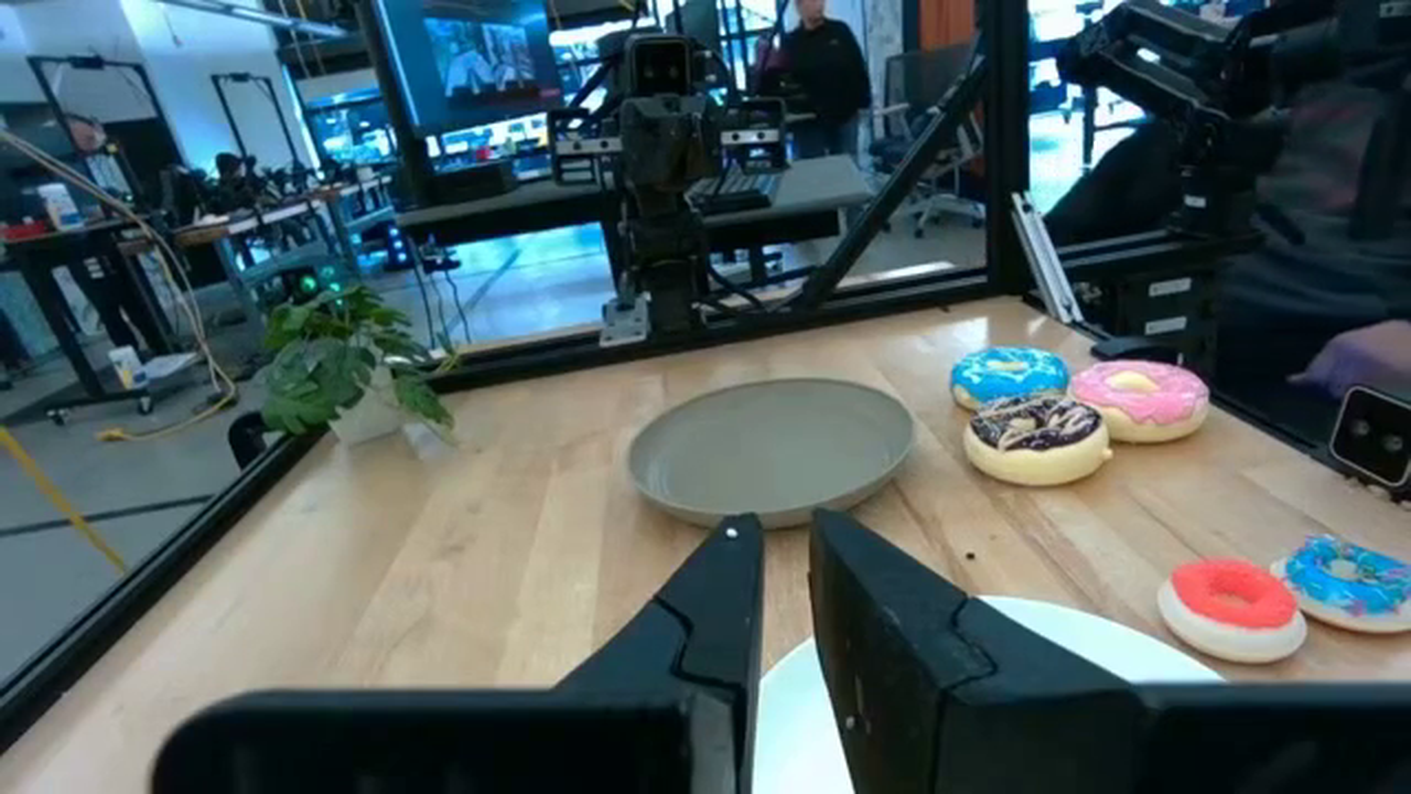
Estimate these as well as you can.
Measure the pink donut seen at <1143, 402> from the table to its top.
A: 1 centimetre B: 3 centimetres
B: 3 centimetres
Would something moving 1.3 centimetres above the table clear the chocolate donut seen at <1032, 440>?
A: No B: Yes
A: No
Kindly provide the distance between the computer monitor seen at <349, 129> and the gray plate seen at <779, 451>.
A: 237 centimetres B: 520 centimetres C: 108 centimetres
B: 520 centimetres
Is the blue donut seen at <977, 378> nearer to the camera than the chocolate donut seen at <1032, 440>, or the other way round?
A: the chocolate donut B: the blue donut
A: the chocolate donut
